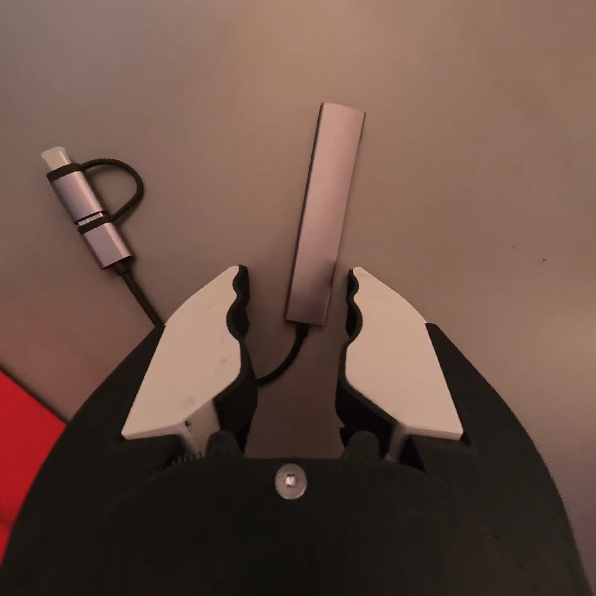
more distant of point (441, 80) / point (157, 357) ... Point (441, 80).
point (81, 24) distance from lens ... 5 inches.
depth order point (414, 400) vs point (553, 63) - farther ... Point (553, 63).
